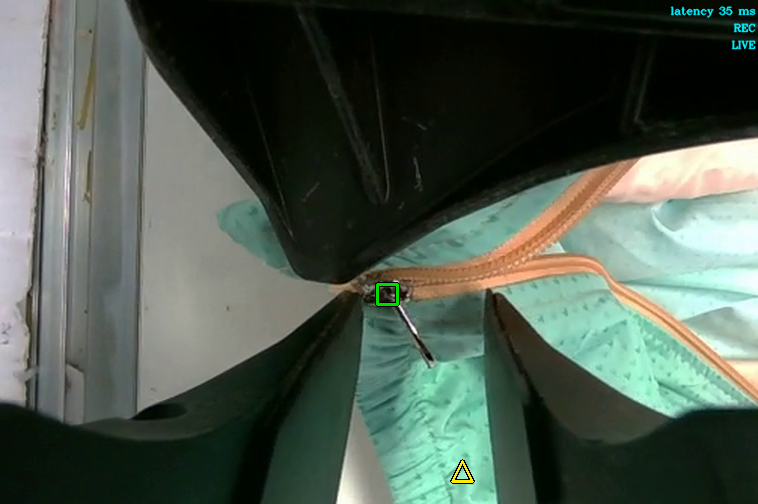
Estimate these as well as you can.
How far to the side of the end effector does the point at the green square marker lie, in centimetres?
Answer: left by 0.8 centimeters
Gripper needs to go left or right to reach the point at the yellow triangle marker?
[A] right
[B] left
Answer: [A]
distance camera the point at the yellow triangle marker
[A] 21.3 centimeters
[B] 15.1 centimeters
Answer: [A]
